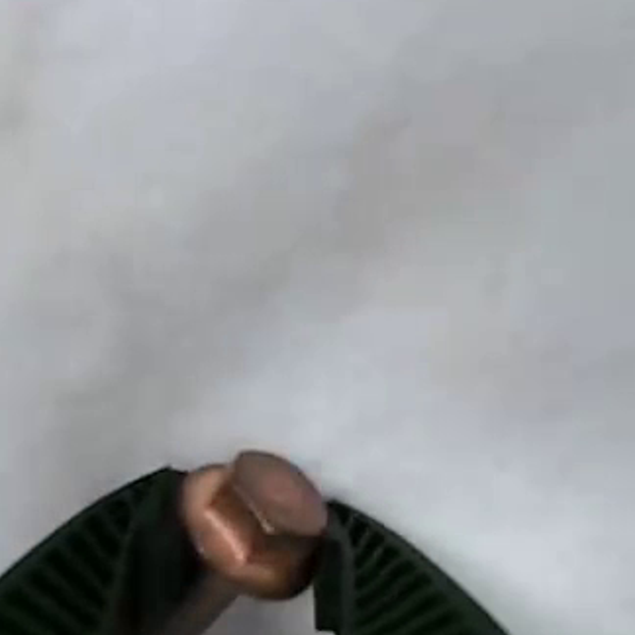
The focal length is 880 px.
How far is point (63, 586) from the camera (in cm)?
10.3
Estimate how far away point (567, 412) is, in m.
0.106
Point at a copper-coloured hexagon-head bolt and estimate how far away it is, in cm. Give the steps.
Position in the image: (255, 516)
Endpoints: (233, 461), (291, 596)
Apparent size = sqrt((291 - 233)**2 + (596 - 461)**2) = 147 px
True size ~ 1.9 cm
Distance = focal length * true size / apparent size = 880 * 1.9 / 147 = 11.4 cm
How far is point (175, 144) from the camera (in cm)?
10.2
